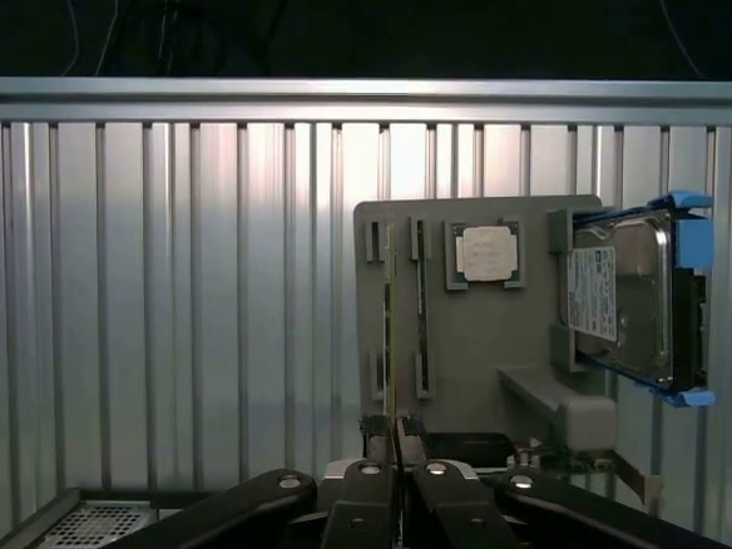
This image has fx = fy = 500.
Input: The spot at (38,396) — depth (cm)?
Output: About 41.6 centimetres.
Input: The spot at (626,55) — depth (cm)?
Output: About 121.2 centimetres.
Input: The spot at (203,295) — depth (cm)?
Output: About 41.7 centimetres.
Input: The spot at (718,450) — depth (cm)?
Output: About 42.3 centimetres.
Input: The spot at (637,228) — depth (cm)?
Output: About 28.6 centimetres.
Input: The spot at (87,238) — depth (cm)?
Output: About 41.6 centimetres.
